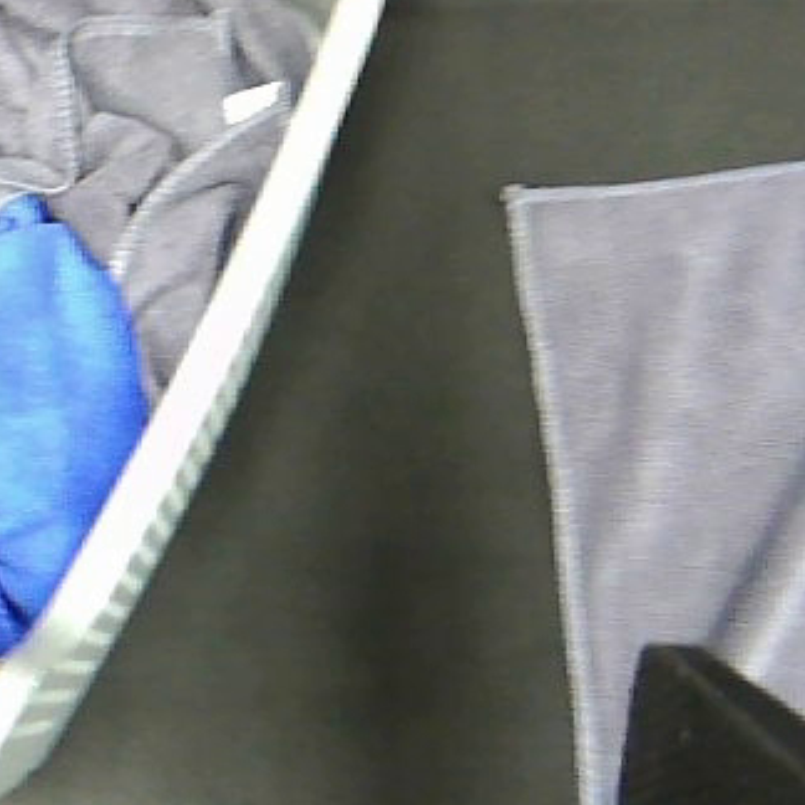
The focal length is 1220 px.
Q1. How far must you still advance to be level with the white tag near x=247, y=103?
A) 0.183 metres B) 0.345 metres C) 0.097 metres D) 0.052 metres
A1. B

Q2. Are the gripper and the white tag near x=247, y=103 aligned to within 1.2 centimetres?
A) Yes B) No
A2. B

